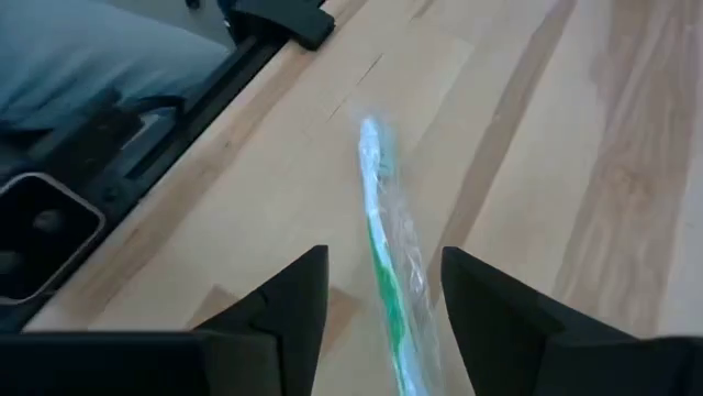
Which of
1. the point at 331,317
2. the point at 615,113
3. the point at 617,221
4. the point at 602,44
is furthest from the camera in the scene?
the point at 602,44

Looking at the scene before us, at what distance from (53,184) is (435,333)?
0.158 m

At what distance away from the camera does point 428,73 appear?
20.4 centimetres

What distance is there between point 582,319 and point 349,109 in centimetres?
15.2

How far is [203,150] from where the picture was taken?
0.575 feet

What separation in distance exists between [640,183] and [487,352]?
0.165 metres

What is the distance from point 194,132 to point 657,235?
0.233 m

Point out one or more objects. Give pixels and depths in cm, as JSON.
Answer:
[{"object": "wrapped toothbrush", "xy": [383, 248], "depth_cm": 15.9}]

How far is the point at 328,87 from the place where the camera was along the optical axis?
0.642 ft

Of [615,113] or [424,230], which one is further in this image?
[615,113]

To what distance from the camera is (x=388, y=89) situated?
19.7 cm

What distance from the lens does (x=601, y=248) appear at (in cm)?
16.6

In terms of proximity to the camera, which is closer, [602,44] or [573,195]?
[573,195]

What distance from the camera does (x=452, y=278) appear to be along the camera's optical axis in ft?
0.307

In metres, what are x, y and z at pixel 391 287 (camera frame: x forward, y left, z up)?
(0.151, -0.017, -0.038)

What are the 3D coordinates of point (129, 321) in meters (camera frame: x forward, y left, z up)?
(0.142, 0.089, -0.049)

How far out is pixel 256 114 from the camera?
18.6cm

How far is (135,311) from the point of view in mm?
143
